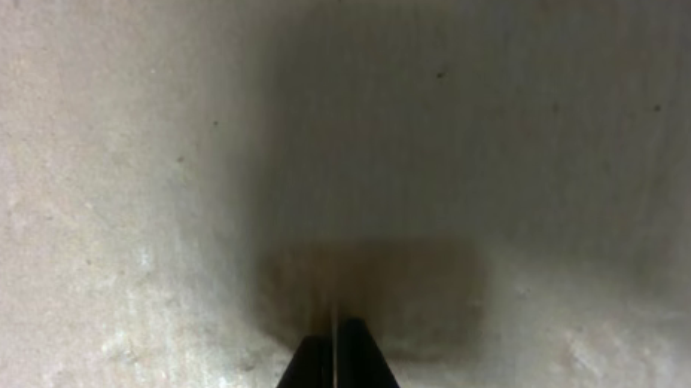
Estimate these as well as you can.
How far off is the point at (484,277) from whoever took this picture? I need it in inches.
around 4.0 in
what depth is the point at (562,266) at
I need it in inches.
around 3.9 in
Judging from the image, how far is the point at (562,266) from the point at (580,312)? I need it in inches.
around 0.4 in
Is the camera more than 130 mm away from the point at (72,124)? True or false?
false
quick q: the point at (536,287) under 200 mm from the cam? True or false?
true
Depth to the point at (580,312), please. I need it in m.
around 0.100 m
